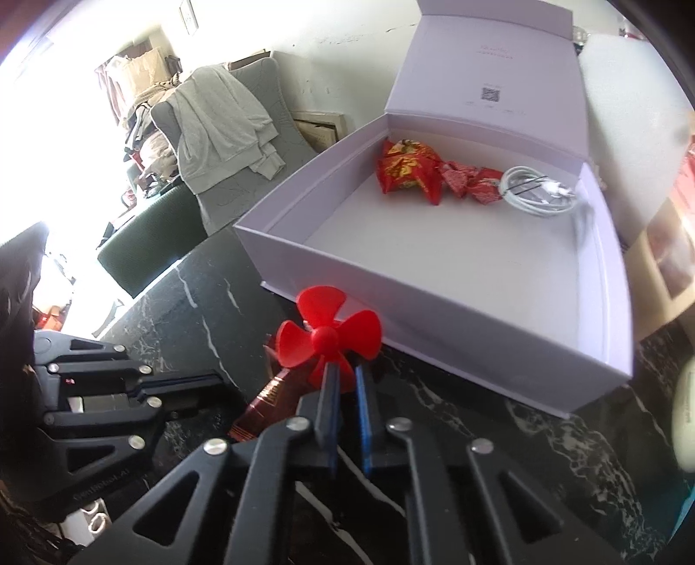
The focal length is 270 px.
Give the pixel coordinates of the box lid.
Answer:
(491, 70)

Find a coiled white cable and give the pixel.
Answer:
(539, 191)

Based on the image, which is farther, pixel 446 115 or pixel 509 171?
pixel 446 115

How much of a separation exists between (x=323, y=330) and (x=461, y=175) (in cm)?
19.0

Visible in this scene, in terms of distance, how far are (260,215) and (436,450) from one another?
15.9cm

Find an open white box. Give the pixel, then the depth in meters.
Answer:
(435,313), 0.104 meters

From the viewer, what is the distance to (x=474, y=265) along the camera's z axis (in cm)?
17.0

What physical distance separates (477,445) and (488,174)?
0.25 metres

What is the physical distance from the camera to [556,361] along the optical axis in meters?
0.08

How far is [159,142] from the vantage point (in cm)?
134.3

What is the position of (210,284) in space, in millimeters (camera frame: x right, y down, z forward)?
(-115, -14, 208)

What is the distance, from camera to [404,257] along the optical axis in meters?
0.18

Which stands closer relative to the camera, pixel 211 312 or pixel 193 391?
pixel 193 391

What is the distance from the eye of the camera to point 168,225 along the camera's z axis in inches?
29.55

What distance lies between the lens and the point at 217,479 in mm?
53

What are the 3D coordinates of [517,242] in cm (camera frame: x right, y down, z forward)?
(13.5, -4.6, 17.5)

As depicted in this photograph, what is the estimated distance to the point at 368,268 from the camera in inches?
4.26

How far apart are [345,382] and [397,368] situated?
3.3cm

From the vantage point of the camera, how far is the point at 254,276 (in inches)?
8.00

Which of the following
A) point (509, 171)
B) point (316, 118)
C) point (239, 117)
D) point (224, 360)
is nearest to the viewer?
point (224, 360)

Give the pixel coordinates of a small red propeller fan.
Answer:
[328,337]
